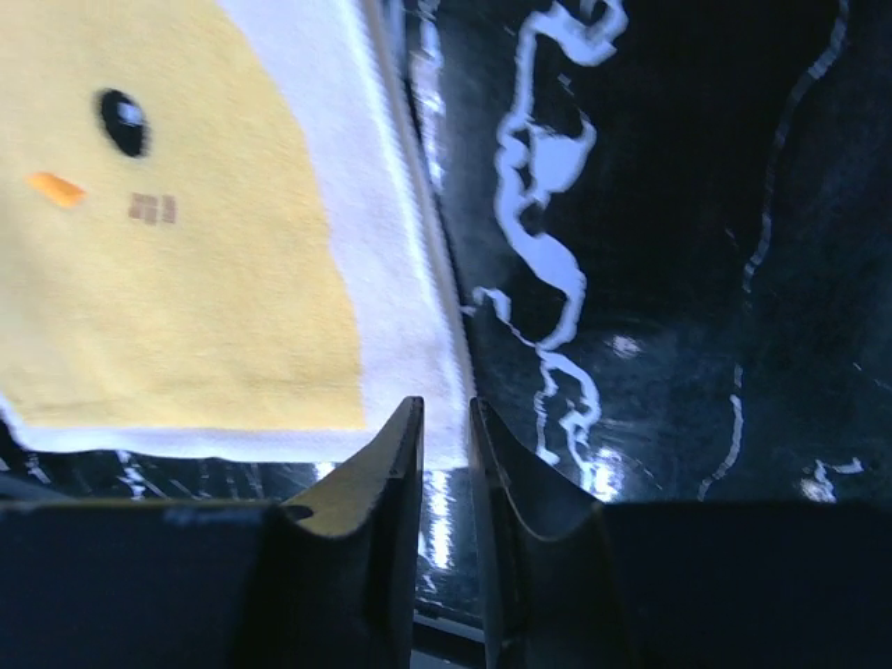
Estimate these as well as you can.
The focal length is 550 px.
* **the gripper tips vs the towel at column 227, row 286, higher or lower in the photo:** lower
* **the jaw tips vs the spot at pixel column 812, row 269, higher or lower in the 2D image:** lower
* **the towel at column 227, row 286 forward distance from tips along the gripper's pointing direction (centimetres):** 5.2
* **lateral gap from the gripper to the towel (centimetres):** 7.4 to the left
